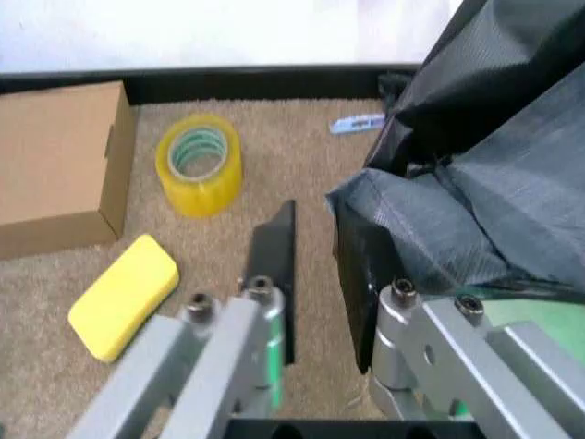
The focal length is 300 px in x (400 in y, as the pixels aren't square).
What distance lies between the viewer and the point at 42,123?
1.384 ft

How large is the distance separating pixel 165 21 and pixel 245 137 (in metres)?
0.173

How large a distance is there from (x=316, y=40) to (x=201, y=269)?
1.057 ft

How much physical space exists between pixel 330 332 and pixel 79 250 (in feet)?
1.125

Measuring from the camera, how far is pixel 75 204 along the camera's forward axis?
0.368m

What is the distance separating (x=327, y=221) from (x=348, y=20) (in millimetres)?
238

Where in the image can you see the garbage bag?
(478,164)

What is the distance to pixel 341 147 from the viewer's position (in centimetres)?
49.6

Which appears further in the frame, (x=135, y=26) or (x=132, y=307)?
(x=135, y=26)

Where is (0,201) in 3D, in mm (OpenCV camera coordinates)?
(-359, -17, 365)

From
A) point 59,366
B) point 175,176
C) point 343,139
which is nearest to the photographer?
point 59,366

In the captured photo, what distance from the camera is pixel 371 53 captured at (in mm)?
501

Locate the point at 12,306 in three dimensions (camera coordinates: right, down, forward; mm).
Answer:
(-341, 79, 361)

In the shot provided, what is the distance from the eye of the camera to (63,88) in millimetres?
458

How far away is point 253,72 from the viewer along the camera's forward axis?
50.6 centimetres

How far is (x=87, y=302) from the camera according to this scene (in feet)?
1.089

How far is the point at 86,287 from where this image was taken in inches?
14.76

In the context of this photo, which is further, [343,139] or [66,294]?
[343,139]
